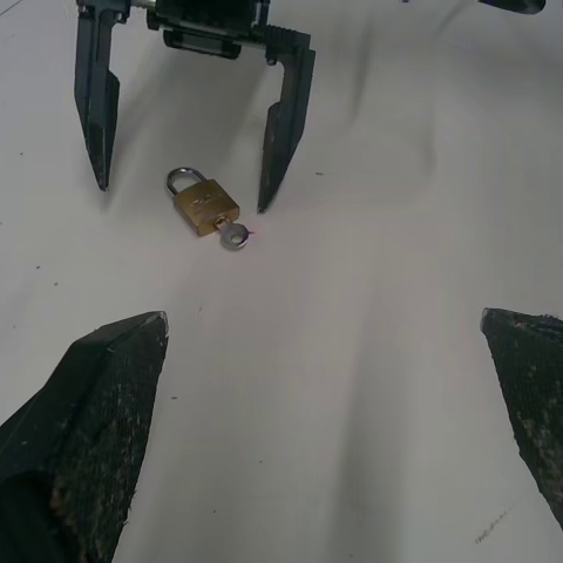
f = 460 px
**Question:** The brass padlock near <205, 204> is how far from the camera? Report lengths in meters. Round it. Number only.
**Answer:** 0.20

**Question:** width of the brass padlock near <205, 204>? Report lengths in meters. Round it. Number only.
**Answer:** 0.02

